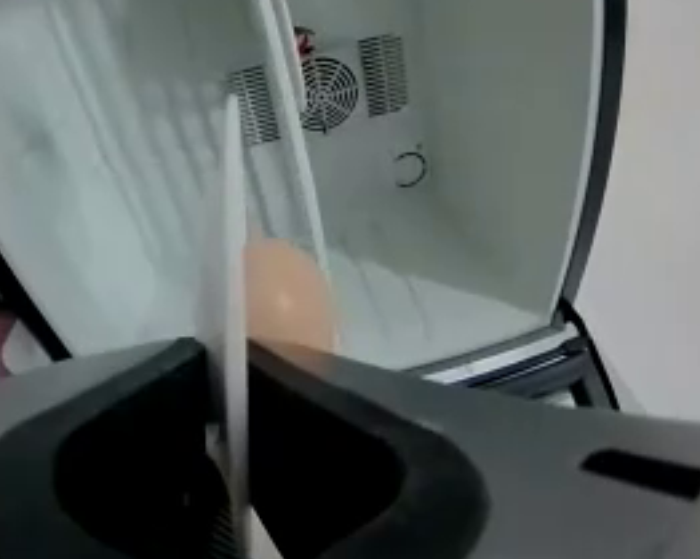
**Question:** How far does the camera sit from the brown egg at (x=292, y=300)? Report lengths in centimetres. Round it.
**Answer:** ~14 centimetres

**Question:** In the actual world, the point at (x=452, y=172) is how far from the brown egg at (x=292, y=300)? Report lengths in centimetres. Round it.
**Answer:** ~36 centimetres

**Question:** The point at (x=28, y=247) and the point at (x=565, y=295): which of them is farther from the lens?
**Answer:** the point at (x=565, y=295)

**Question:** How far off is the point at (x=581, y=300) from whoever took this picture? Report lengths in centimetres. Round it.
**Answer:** ~39 centimetres

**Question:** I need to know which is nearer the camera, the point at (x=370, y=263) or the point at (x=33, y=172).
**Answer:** the point at (x=33, y=172)

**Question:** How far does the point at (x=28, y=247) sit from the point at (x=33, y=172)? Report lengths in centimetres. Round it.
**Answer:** ~6 centimetres

